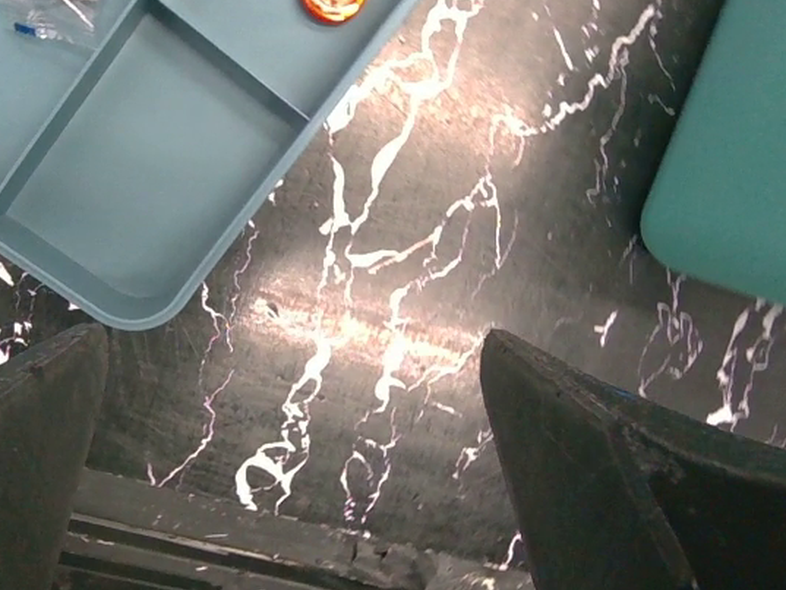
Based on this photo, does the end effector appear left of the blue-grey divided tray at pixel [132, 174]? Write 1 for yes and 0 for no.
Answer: 0
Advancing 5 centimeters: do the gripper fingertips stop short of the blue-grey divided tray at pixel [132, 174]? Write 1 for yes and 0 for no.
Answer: 1
